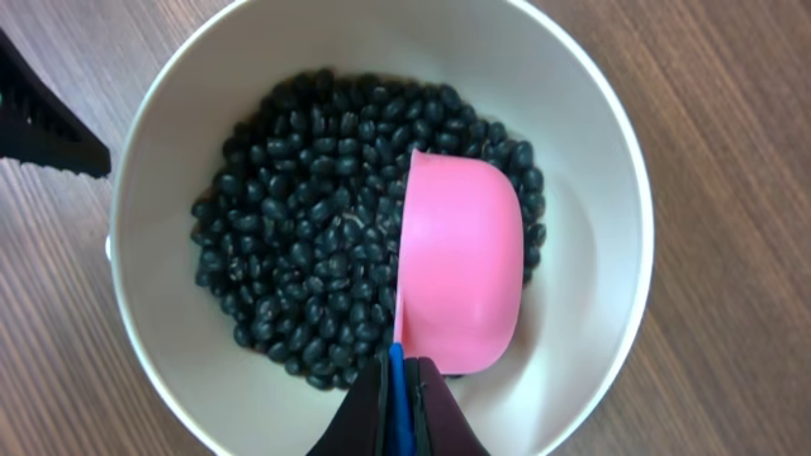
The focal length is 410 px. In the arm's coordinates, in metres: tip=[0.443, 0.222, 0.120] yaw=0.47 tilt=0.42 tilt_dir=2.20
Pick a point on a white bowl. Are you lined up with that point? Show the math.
White bowl: pixel (483, 44)
Where the gripper would land: (419, 287)
Offset right in the image ≈ 0.024 m
Offset up in the image ≈ 0.096 m
Image right, in the arm's axes = (cos(yaw), sin(yaw)) = (cos(0.47), sin(0.47)) = (0.892, 0.453)
Image up, in the arm's axes = (-sin(yaw), cos(yaw)) = (-0.453, 0.892)
Move = offset right × image right + offset up × image up = 0.024 × (0.892, 0.453) + 0.096 × (-0.453, 0.892) = (-0.022, 0.097) m
Goal = tip + move = (0.443, 0.222) + (-0.022, 0.097) = (0.421, 0.319) m
Length of the move = √((-0.022)² + 0.097²) = 0.099 m
Lined up (within 0.02 m)? 0.099 ≥ 0.02, so no
